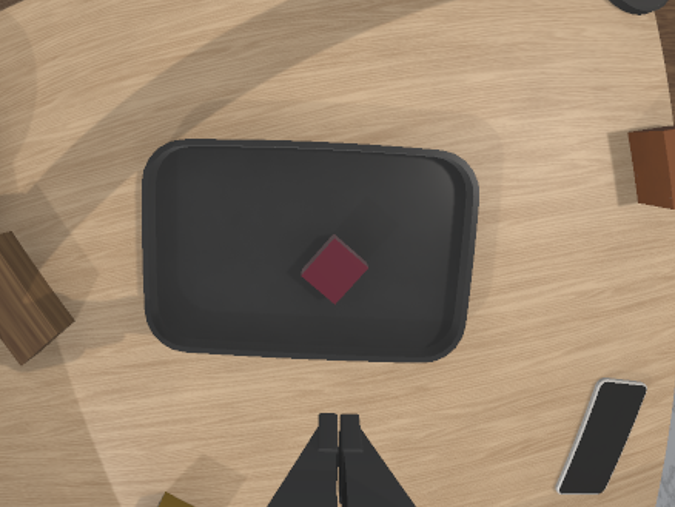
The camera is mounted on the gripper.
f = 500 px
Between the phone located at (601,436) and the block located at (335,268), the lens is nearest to the block.
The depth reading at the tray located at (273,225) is 419 millimeters.
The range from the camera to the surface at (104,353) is 438 millimeters.
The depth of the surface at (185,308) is 429 millimeters.
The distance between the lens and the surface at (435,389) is 454 millimeters.
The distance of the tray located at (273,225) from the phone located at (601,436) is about 405 millimeters.
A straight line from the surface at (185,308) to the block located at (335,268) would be 140 millimeters long.
